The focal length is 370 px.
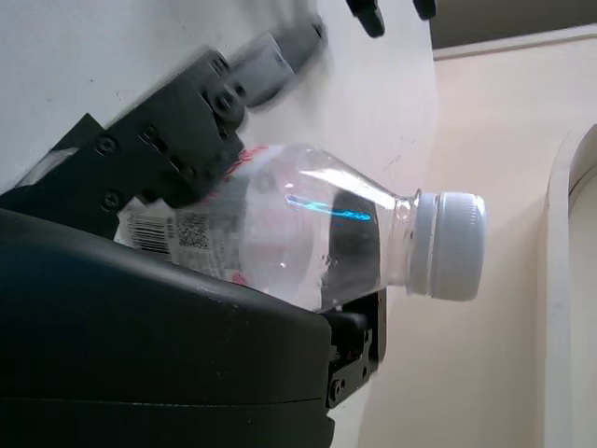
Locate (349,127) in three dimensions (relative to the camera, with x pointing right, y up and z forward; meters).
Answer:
(0.055, 0.125, 0.472)

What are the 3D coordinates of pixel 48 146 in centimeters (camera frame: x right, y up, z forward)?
(-11.4, 3.5, 16.0)

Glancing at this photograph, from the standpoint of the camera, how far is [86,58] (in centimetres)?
17.1

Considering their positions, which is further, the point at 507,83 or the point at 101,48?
the point at 507,83

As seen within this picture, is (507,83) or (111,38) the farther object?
(507,83)

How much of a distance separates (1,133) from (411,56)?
2.435ft

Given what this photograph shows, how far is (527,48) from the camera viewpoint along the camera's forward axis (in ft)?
3.169

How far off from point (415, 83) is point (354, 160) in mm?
386

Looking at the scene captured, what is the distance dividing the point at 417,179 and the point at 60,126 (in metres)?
0.765

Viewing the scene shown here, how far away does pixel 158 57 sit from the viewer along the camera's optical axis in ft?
0.677

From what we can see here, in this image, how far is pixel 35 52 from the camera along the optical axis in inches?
6.02

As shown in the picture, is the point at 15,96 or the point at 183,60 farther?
the point at 183,60

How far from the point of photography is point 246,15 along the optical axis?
0.272 metres

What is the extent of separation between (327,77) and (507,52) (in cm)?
83.8

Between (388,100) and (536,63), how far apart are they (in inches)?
23.33

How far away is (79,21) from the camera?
0.548ft

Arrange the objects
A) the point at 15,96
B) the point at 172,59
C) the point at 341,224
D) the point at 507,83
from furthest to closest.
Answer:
the point at 507,83, the point at 172,59, the point at 15,96, the point at 341,224

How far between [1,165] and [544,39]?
1.189m

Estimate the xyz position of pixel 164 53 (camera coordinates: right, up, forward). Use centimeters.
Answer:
(-8.2, 9.9, 21.0)

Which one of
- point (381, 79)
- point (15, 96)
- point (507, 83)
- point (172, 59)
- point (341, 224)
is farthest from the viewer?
point (507, 83)

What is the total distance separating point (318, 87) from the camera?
38.9 cm

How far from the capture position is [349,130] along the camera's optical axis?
0.472 metres

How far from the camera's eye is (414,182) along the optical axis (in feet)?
2.689
